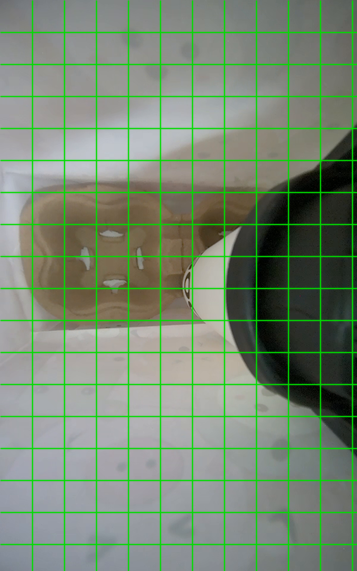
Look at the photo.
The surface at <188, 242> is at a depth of 17.7 cm.
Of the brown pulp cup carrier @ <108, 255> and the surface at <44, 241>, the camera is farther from the brown pulp cup carrier @ <108, 255>.
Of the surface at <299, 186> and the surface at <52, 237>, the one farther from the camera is the surface at <52, 237>.
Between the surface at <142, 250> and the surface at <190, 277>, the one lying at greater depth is the surface at <142, 250>.
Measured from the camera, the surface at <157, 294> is 18.1 cm away.
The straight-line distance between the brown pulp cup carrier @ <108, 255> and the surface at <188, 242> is 6.7 cm.
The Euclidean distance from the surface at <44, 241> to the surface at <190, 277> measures 10.3 cm.
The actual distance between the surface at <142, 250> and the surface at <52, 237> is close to 6.3 cm.
